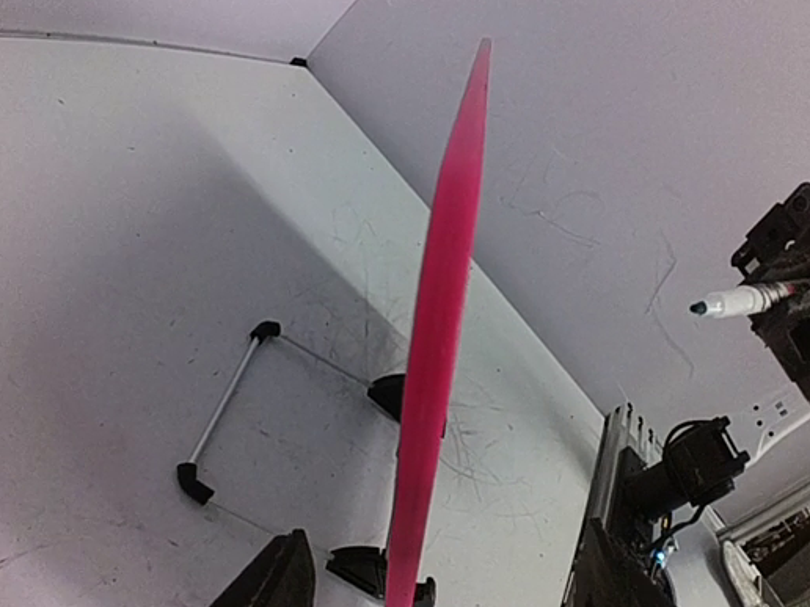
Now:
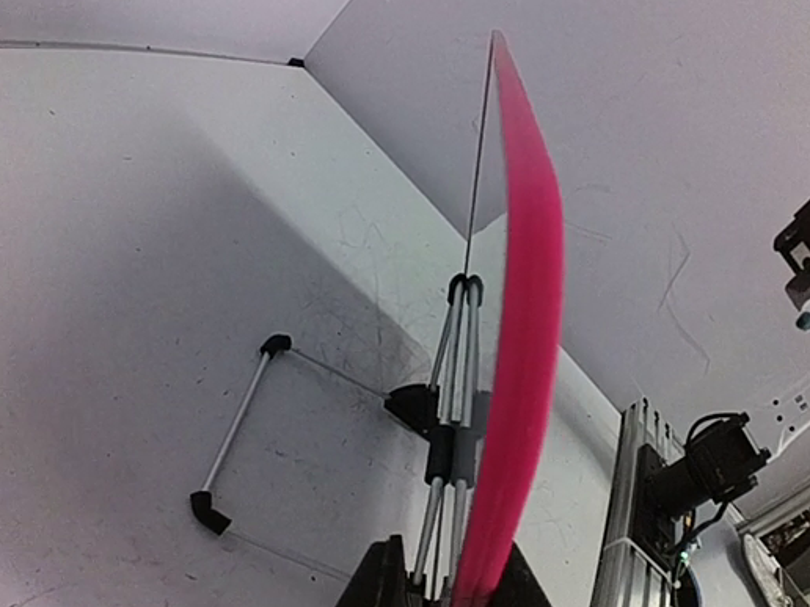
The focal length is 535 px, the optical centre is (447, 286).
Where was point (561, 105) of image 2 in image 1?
[554, 112]
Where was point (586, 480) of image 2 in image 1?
[565, 479]
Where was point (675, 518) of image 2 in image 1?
[653, 520]
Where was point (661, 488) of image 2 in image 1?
[640, 490]
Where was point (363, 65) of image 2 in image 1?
[363, 66]
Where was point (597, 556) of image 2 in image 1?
[573, 550]
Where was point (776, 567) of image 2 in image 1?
[756, 574]
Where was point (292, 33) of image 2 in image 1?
[296, 33]
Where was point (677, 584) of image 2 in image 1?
[652, 584]
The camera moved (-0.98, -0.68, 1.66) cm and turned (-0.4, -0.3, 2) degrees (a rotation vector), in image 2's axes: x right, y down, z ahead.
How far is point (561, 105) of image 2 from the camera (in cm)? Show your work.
In image 1: (554, 112)
Lens distortion: too large to triangulate
Depth by eye ≈ 68.5 cm
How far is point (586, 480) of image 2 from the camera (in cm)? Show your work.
In image 1: (565, 479)
Lens distortion: too large to triangulate
Depth by eye ≈ 53.8 cm
